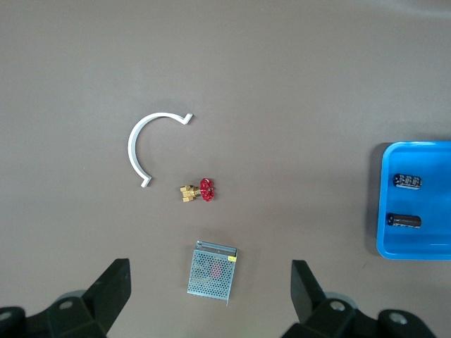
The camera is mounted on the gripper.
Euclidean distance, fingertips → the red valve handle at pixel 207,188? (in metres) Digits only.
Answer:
0.440
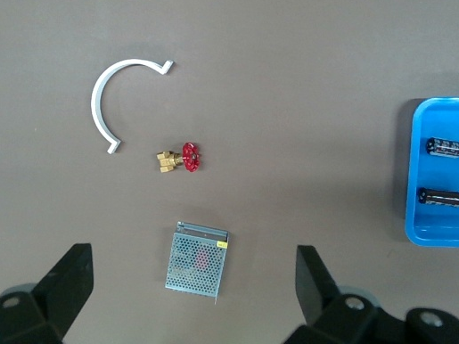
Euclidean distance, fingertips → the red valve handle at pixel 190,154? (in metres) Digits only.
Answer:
0.438
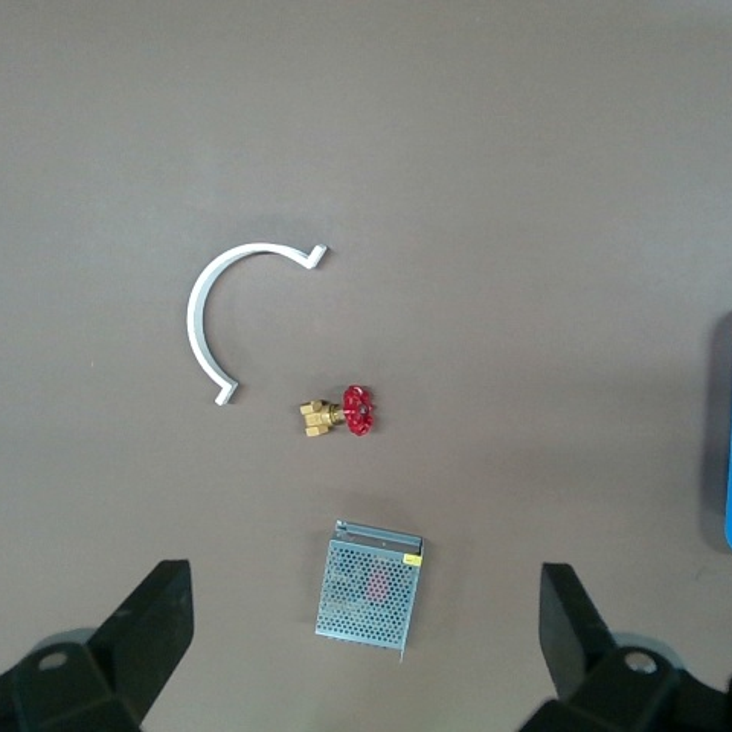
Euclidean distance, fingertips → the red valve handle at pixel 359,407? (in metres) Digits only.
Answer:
0.439
